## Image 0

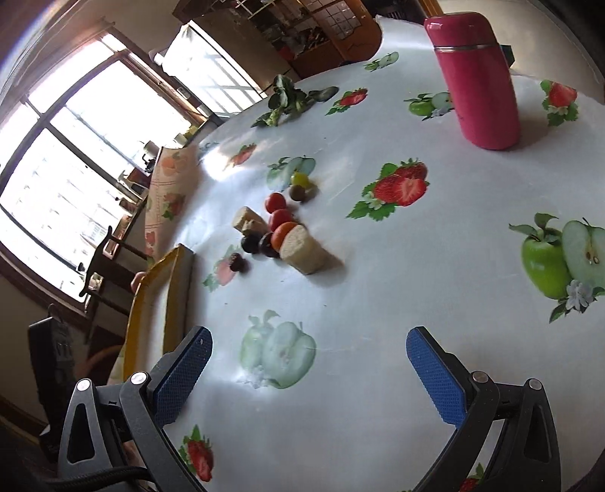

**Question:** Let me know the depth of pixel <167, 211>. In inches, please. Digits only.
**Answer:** 22.2

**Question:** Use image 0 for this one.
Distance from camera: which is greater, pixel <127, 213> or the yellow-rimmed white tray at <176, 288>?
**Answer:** pixel <127, 213>

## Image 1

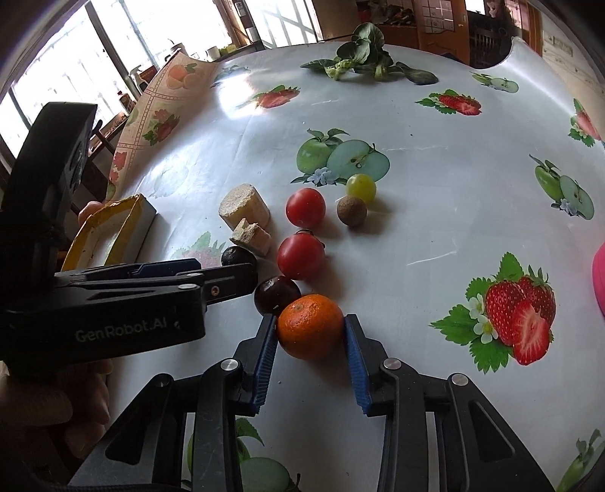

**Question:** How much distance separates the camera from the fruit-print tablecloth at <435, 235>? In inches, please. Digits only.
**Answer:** 5.6

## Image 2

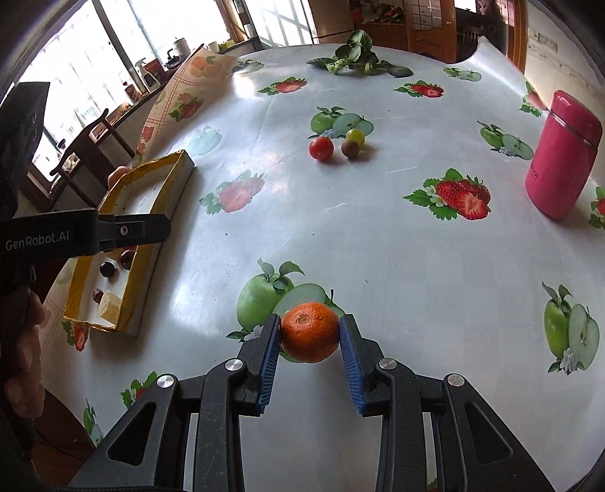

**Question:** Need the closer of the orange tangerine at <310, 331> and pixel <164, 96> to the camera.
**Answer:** orange tangerine at <310, 331>

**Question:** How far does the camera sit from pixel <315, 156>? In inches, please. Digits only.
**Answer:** 10.1

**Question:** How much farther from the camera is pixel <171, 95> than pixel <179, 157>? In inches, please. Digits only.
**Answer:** 3.7

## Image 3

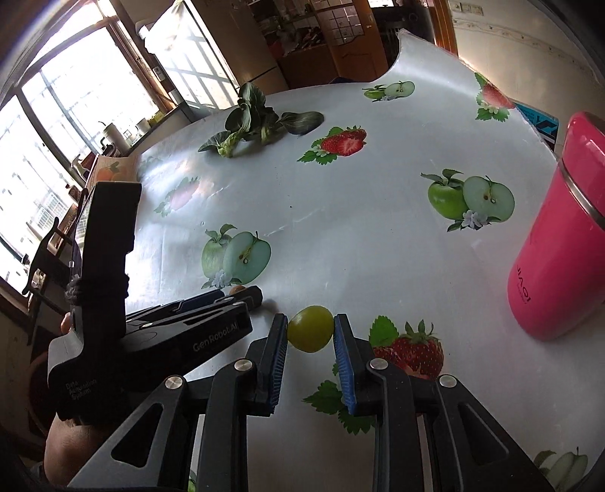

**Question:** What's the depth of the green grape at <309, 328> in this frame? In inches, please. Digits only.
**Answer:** 4.3

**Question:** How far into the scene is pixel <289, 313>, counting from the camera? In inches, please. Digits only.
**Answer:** 7.4

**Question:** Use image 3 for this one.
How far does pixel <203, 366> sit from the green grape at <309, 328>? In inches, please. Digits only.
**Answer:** 5.6

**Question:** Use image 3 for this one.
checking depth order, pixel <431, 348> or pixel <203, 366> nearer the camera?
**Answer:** pixel <431, 348>

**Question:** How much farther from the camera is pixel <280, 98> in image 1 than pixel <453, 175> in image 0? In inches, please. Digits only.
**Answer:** 4.0

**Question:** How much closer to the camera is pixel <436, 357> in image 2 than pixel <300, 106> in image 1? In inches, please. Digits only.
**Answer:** 4.9

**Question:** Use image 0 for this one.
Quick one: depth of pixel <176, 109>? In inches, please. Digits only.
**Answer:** 51.0

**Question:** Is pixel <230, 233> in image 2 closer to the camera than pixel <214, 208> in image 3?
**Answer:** Yes

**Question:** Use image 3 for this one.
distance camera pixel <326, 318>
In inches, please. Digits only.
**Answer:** 4.5

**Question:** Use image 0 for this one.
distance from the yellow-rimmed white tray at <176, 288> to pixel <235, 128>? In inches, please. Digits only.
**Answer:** 17.3

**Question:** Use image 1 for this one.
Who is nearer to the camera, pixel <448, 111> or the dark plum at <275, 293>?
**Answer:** dark plum at <275, 293>

